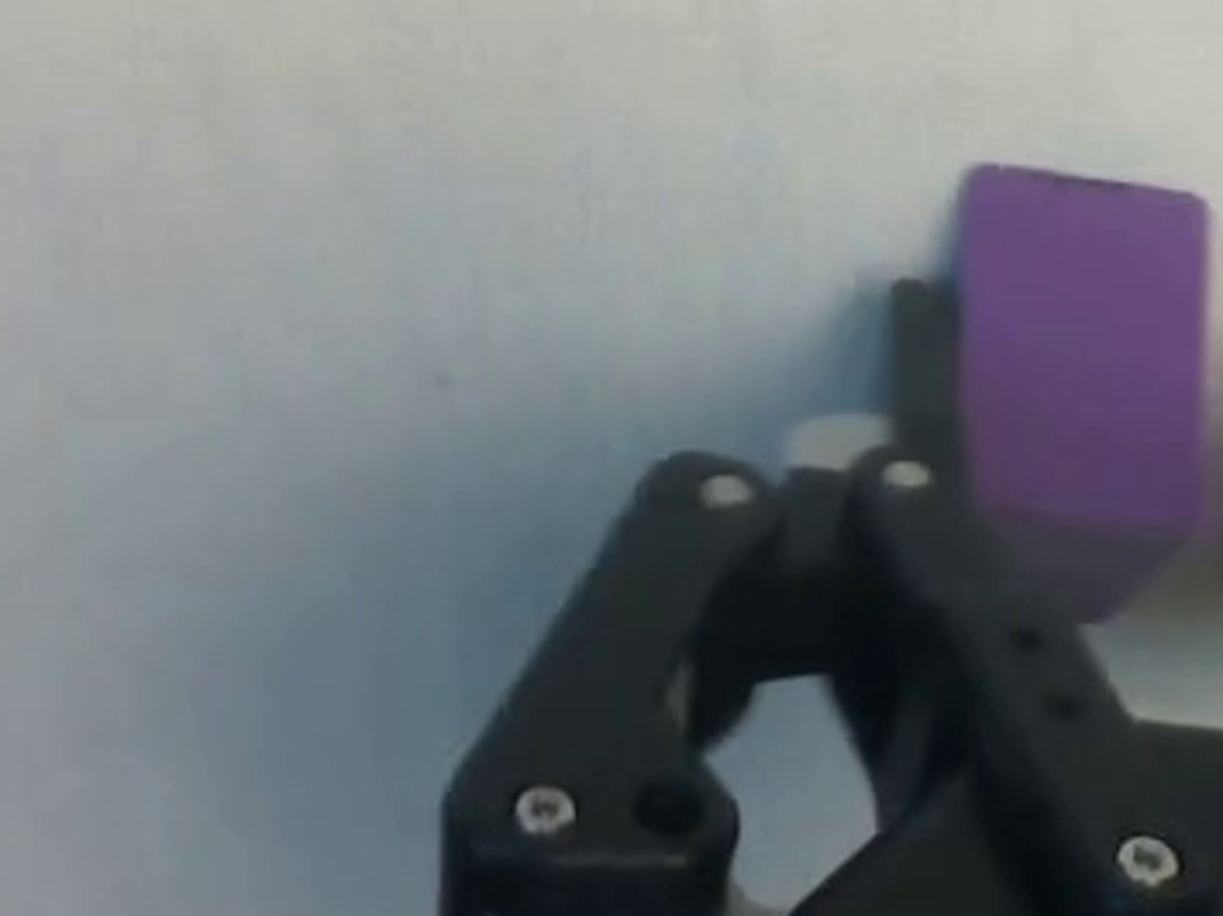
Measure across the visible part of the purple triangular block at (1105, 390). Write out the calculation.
Real size ≈ 2.7 cm
Edge pixels: (959, 390), (1204, 390)
Size in pixels = 1204 - 959 = 245 px
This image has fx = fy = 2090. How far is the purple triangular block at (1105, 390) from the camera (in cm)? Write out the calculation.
Distance = focal length · real size / size in pixels = 2090 · 2.7 / 245 = 23.0 cm
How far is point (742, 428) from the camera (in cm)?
25.9
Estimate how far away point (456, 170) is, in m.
0.24
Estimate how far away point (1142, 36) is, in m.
0.23
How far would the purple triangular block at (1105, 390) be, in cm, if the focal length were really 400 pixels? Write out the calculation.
Distance = focal length · real size / size in pixels = 400 · 2.7 / 245 = 4.4 cm
